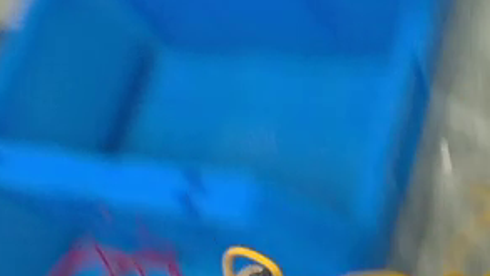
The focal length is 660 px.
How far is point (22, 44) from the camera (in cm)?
39.0
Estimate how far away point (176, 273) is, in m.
0.410
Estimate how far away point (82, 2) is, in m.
0.423
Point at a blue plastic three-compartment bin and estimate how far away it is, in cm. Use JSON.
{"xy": [211, 77], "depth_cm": 46.0}
